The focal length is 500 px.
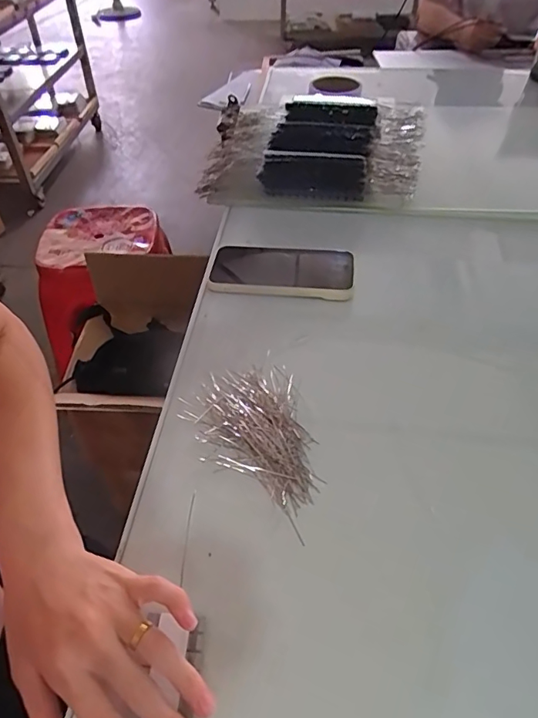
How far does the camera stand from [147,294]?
1.012 meters

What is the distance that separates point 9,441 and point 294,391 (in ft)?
0.780

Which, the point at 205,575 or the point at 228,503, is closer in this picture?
the point at 205,575

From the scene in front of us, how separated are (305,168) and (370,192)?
0.302ft

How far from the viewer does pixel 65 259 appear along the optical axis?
115.9 cm

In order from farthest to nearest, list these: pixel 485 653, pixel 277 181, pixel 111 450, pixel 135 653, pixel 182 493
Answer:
pixel 111 450
pixel 277 181
pixel 182 493
pixel 485 653
pixel 135 653

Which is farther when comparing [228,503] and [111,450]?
[111,450]

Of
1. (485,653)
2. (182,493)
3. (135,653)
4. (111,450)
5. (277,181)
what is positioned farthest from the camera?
(111,450)

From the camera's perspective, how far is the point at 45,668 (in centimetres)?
27.0

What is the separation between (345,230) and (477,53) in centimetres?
113.1

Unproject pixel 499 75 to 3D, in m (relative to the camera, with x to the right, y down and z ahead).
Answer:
(0.518, -0.637, 1.201)

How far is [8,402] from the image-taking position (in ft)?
1.230

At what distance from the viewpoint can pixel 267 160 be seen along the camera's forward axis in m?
0.650

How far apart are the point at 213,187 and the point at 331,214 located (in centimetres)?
16.5

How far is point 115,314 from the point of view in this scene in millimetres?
1055

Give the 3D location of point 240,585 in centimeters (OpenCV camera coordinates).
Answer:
(-2.0, 15.6, 33.5)

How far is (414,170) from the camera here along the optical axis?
66.4 cm

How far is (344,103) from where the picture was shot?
0.784 m

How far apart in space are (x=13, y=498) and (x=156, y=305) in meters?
0.724

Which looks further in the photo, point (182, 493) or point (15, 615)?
point (182, 493)

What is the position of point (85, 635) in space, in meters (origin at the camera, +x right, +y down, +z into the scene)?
(-0.106, 0.159, 0.274)

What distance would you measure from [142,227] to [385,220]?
744 millimetres

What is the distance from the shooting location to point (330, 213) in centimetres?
69.1
